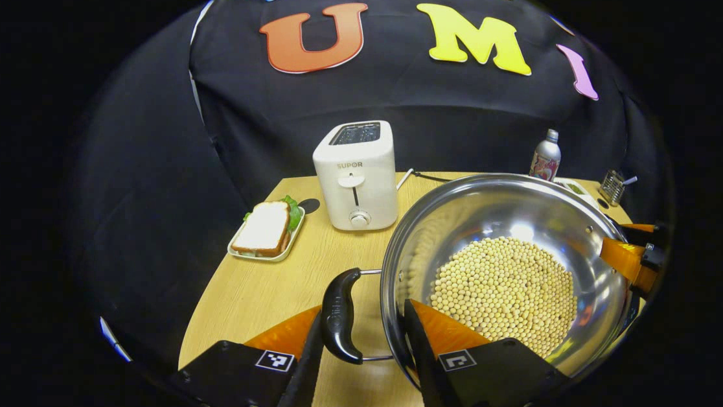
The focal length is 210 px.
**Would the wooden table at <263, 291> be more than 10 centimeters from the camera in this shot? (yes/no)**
Yes.

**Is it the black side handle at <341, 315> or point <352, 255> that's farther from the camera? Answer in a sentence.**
Point <352, 255> is further.

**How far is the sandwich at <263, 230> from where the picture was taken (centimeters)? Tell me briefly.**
32 centimeters or so.

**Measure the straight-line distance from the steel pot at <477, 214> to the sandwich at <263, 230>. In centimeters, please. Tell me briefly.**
Somewhere around 32 centimeters.

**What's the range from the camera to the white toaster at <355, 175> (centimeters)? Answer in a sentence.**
I'd estimate 28 centimeters.

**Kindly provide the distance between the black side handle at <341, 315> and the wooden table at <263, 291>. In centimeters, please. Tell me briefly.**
roughly 21 centimeters

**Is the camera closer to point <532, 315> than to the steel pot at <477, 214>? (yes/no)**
Yes.

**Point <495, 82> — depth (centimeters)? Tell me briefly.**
Depth: 40 centimeters.

